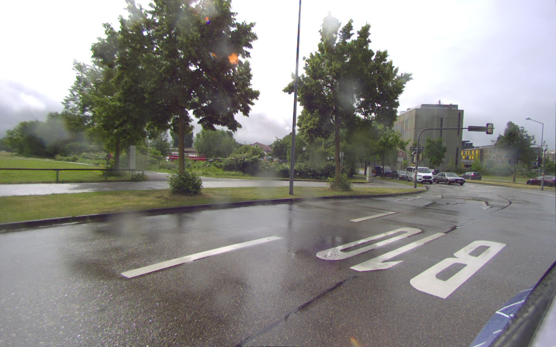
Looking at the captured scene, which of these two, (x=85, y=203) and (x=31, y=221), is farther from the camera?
(x=85, y=203)

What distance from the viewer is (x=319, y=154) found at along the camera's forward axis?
112 feet

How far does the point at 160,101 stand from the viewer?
39.9 feet

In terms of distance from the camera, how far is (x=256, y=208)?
33.0 ft

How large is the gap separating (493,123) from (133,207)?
30791 millimetres

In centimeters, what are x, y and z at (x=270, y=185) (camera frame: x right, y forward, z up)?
(-21, 1772, -93)

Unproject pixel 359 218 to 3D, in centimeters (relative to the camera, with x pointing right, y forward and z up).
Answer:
(250, 846, -137)

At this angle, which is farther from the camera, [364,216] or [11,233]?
[364,216]

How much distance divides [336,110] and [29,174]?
17.5 metres

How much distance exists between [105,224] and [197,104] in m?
6.23

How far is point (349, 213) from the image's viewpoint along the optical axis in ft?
30.8

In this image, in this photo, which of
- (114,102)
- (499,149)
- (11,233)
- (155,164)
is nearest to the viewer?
(11,233)

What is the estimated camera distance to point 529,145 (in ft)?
159

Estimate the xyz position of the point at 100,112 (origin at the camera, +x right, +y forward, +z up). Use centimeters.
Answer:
(-578, 953, 186)

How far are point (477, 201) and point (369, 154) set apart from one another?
27345mm

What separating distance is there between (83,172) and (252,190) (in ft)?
36.2

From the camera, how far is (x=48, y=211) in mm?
7503

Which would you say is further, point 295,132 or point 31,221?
point 295,132

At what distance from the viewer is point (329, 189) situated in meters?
17.5

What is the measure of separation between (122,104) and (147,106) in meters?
1.03

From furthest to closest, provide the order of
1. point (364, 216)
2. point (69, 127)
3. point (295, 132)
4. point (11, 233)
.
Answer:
point (69, 127) → point (295, 132) → point (364, 216) → point (11, 233)

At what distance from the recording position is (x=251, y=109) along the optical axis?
14480 millimetres

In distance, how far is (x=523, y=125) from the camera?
49.4 metres
